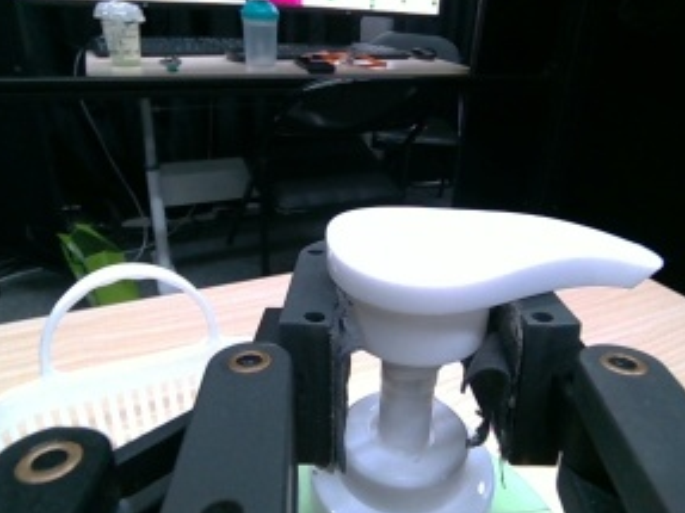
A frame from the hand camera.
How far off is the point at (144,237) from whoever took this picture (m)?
2.01 meters.
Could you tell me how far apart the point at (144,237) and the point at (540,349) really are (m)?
2.09 meters.
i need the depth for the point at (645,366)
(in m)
0.07 meters.
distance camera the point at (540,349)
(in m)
0.08 meters.
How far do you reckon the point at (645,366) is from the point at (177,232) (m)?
2.18 meters.
